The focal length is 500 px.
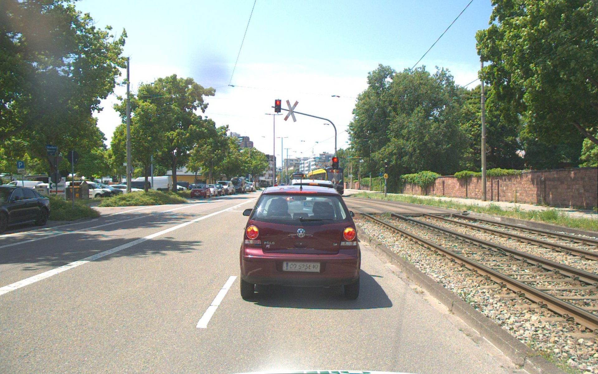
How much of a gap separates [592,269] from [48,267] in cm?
994

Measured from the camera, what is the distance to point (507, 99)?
1111 inches

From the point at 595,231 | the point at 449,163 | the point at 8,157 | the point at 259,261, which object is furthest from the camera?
the point at 449,163

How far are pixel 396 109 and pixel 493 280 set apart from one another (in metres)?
72.7

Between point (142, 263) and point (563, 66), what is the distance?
63.2ft

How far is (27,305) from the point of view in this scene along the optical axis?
20.3ft

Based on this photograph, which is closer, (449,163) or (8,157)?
(8,157)

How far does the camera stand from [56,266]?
8.88m

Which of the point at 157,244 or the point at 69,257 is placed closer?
the point at 69,257

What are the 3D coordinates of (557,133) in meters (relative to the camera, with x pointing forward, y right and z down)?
(27.98, 14.08, -2.68)

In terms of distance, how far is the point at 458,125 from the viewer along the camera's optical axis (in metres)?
75.5

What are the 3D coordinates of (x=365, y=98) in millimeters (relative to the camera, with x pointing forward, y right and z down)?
(71532, 8728, -11662)

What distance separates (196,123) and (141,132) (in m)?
12.4

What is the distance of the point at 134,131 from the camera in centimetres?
3947

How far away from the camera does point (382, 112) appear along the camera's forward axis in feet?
240

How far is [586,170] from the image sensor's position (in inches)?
998

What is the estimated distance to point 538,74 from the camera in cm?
2264

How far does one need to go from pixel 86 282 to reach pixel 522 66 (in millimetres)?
22247

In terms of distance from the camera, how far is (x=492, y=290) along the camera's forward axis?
7.57 meters

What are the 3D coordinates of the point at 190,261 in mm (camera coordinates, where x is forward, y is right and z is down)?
(9768, -2197, 1428)

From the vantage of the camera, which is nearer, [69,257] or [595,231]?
[69,257]

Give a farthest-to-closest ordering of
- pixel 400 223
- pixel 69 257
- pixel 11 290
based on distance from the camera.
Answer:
pixel 400 223
pixel 69 257
pixel 11 290

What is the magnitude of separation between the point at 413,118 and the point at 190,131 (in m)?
32.2
